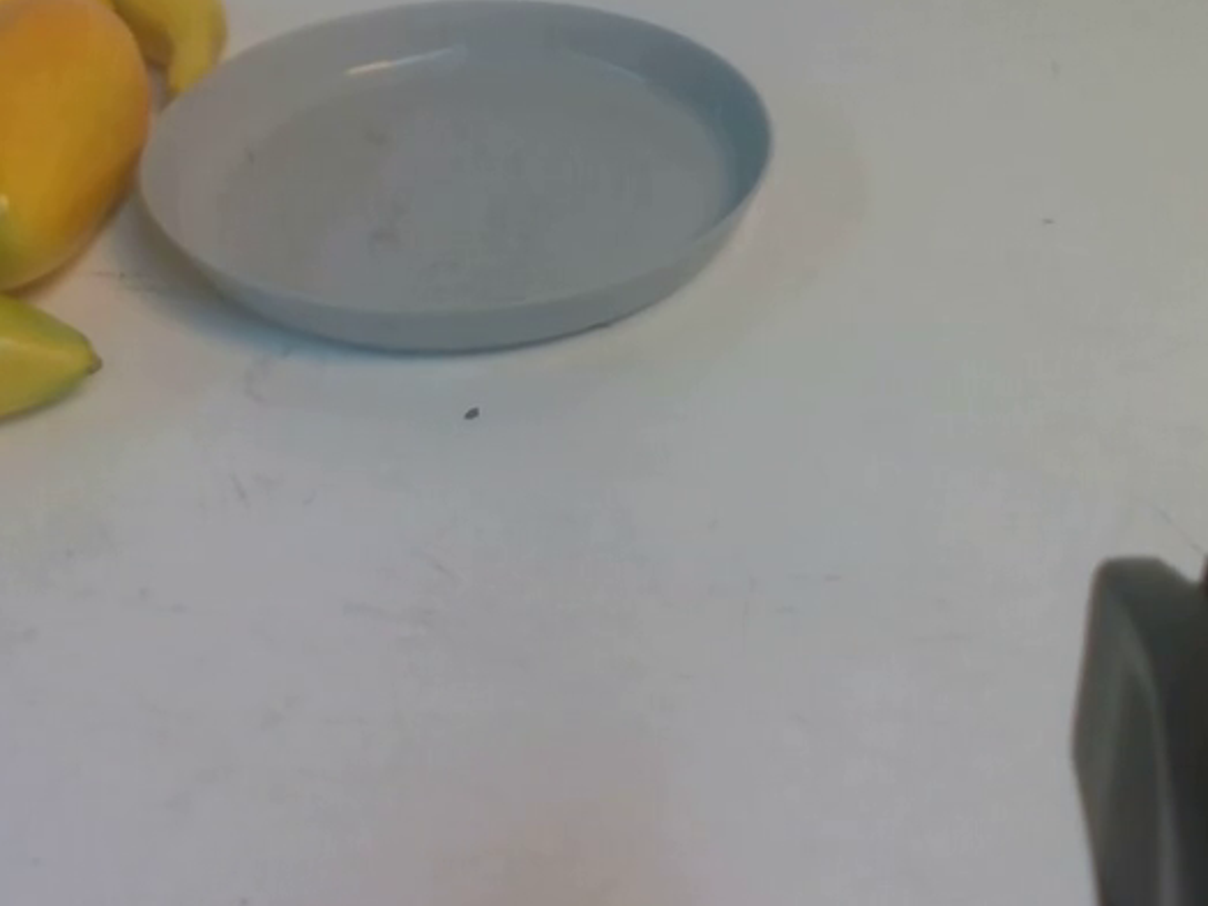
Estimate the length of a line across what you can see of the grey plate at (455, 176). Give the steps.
Actual span ~ 19.0 cm
Edge pixels: (141, 176), (759, 176)
Span in the image = 759 - 141 = 618 px
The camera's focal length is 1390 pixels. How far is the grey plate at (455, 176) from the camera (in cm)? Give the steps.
Distance from the camera = focal length * actual span / span in the image = 1390 * 19.0 / 618 = 42.7 cm
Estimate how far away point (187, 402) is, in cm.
37.5
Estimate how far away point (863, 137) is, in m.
0.490
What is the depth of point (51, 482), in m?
0.350
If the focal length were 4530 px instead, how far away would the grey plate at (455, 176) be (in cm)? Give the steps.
Distance from the camera = focal length * actual span / span in the image = 4530 * 19.0 / 618 = 139.3 cm
